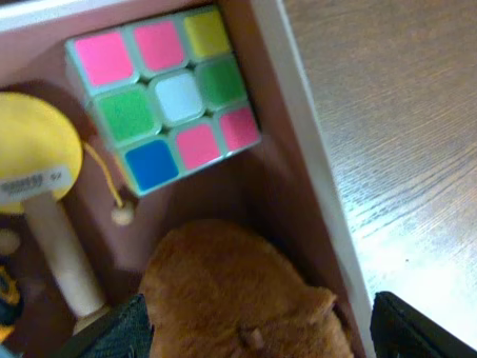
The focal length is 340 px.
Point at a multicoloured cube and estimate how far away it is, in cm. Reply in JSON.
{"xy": [159, 83], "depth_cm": 12.3}
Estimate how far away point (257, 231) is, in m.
0.21
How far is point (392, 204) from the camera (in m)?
0.28
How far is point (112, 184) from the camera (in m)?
0.17
